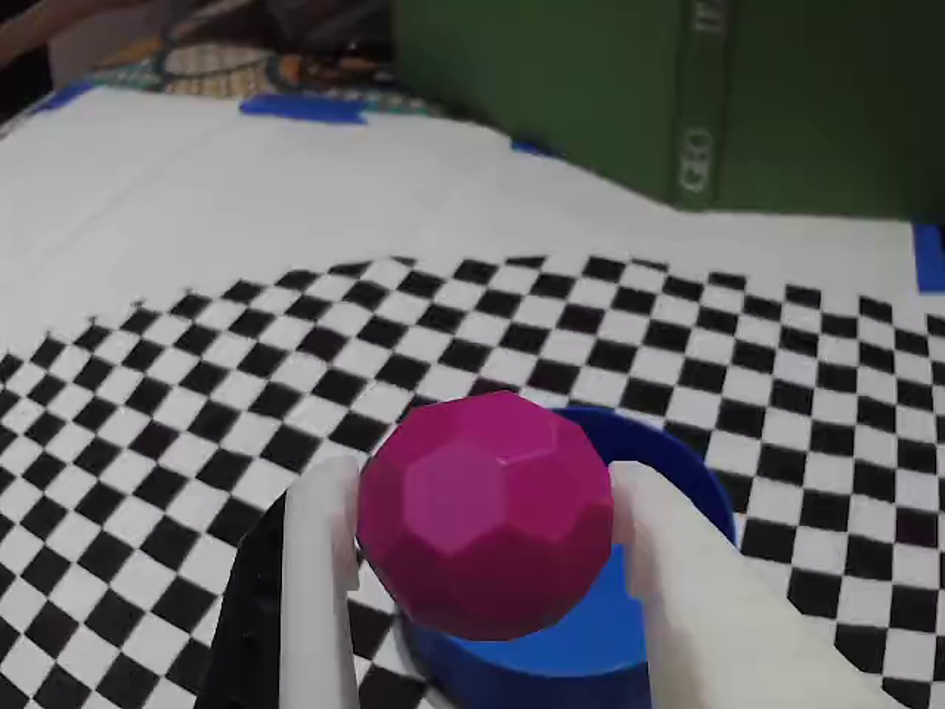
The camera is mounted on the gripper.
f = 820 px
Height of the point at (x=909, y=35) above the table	125 millimetres.
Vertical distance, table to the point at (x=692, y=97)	68 millimetres.
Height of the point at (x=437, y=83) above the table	17 millimetres.
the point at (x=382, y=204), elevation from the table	0 millimetres.
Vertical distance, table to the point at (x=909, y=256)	0 millimetres.
